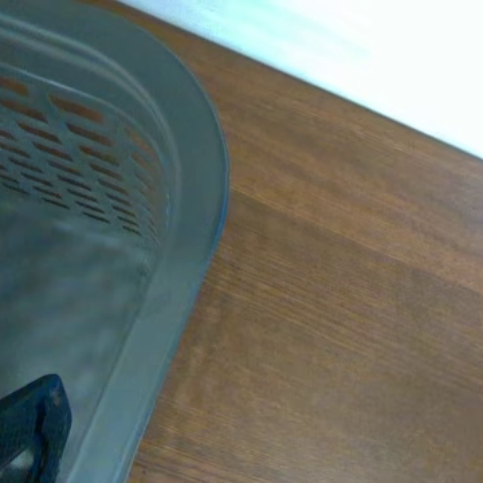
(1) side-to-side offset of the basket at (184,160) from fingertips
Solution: 3.7 centimeters to the left
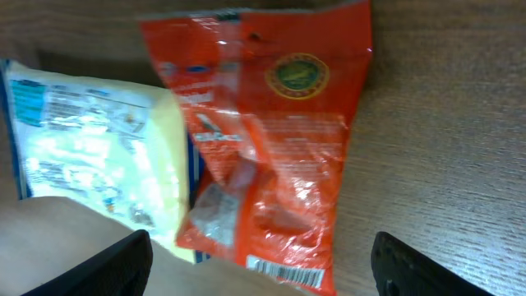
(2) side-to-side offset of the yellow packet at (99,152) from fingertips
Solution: 12.1 centimeters to the left
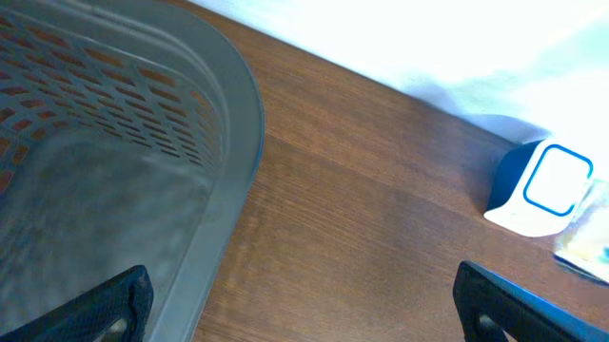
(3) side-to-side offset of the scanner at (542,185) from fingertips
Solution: 31.8 centimeters to the right
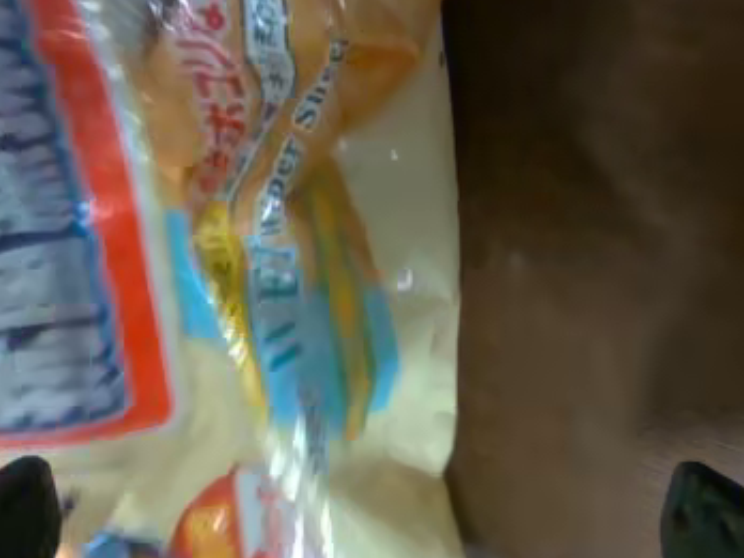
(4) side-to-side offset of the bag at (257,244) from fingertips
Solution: 1.4 centimeters to the left
